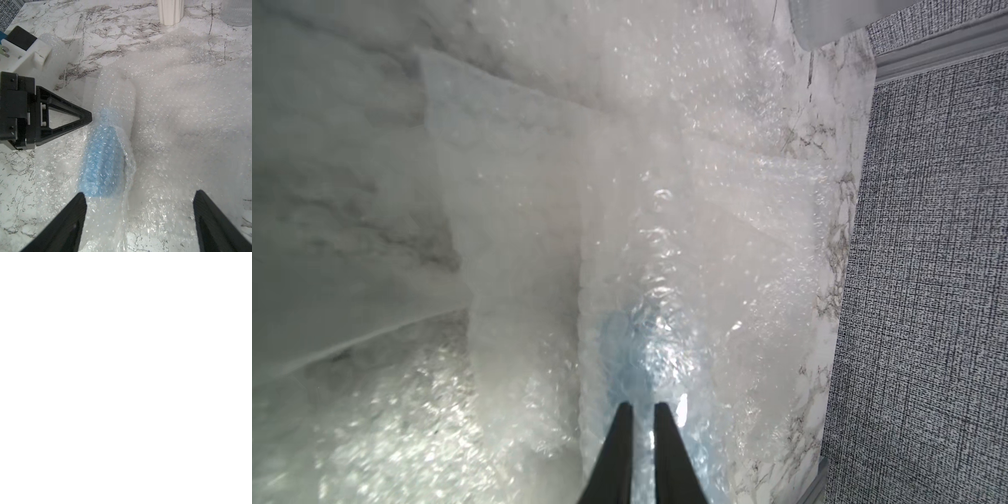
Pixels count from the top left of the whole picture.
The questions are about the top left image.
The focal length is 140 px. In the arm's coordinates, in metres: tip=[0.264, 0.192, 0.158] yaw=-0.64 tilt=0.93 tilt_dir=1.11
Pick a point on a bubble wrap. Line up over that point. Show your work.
Bubble wrap: at (189, 122)
Going straight down, the gripper lands at: (157, 198)
Offset right in the picture ≈ 0.065 m
Offset up in the picture ≈ 0.116 m
Picture right, in the arm's axes = (cos(yaw), sin(yaw)) = (cos(-0.64), sin(-0.64)) = (0.802, -0.597)
Picture up, in the arm's axes = (-sin(yaw), cos(yaw)) = (0.597, 0.802)
Move = offset right × picture right + offset up × picture up = 0.065 × (0.802, -0.597) + 0.116 × (0.597, 0.802) = (0.121, 0.054) m
New position = tip + move = (0.264, 0.192) + (0.121, 0.054) = (0.385, 0.246) m
Distance to move = √(0.121² + 0.054²) = 0.133 m
Lined up before the move (within 0.02 m)? 0.133 ≥ 0.02, so no
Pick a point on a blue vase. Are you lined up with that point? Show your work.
Blue vase: at (102, 157)
Going straight down, the gripper lands at: (157, 198)
Offset right in the picture ≈ -0.069 m
Offset up in the picture ≈ 0.049 m
Picture right, in the arm's axes = (cos(yaw), sin(yaw)) = (cos(-0.64), sin(-0.64)) = (0.802, -0.597)
Picture up, in the arm's axes = (-sin(yaw), cos(yaw)) = (0.597, 0.802)
Move = offset right × picture right + offset up × picture up = -0.069 × (0.802, -0.597) + 0.049 × (0.597, 0.802) = (-0.026, 0.080) m
New position = tip + move = (0.264, 0.192) + (-0.026, 0.080) = (0.238, 0.272) m
Distance to move = √((-0.026)² + 0.080²) = 0.084 m
Lined up (within 0.02 m)? 0.084 ≥ 0.02, so no
